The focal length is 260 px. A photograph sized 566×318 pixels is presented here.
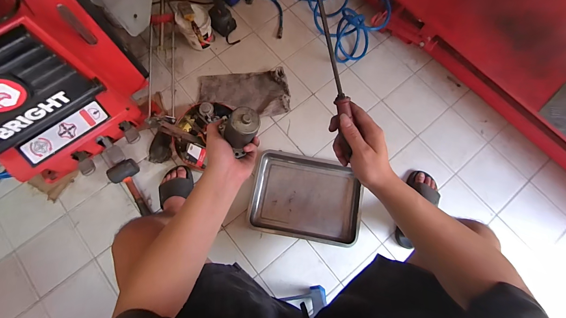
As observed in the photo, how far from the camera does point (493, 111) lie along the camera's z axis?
102.0 centimetres

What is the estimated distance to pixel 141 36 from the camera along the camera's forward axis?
1083 mm

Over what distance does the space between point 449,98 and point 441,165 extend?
0.283 meters

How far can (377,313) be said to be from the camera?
1.597ft

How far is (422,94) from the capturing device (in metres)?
1.058

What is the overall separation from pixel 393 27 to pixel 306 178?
747 millimetres

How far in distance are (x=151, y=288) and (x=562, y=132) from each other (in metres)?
1.264

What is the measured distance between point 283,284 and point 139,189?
2.030 ft

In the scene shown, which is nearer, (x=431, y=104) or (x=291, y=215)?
(x=291, y=215)

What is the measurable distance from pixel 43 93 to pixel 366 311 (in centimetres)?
90.4

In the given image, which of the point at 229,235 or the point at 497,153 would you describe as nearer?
the point at 229,235

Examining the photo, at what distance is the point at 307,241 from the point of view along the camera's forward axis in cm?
90.9

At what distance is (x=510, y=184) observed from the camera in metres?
1.023

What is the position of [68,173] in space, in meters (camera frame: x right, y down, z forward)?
(-0.778, 0.054, 0.933)

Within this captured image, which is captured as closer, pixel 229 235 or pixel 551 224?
pixel 229 235

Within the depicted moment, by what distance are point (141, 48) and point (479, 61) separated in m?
1.392

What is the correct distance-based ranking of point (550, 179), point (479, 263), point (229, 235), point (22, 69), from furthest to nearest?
point (550, 179) → point (229, 235) → point (22, 69) → point (479, 263)

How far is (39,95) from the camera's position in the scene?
0.641m

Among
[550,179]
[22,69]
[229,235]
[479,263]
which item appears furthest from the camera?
[550,179]

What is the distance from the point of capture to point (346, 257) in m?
0.885

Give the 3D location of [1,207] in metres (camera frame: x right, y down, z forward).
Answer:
(-1.004, 0.174, 0.919)

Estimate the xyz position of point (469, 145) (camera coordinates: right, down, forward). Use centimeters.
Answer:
(74.7, -5.6, 103.2)

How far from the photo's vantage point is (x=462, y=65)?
106.3 centimetres
